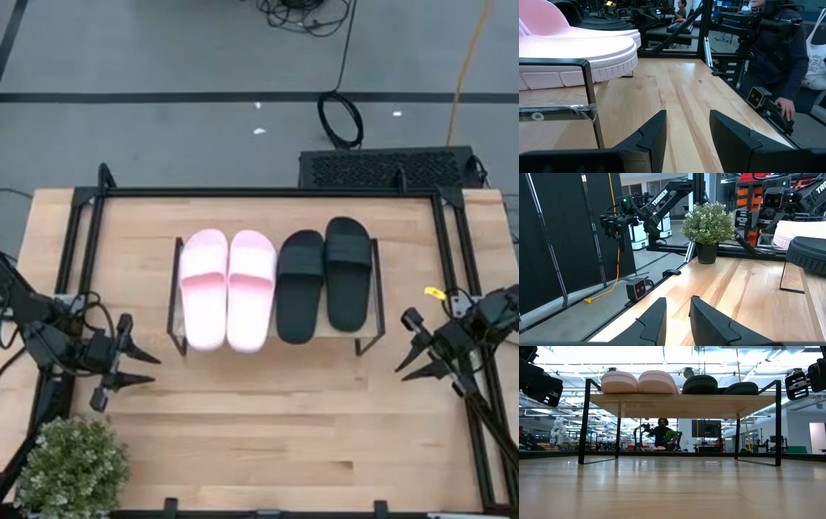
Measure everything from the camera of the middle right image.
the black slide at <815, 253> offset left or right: Right: 0.158 metres
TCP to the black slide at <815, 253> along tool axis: 0.091 metres
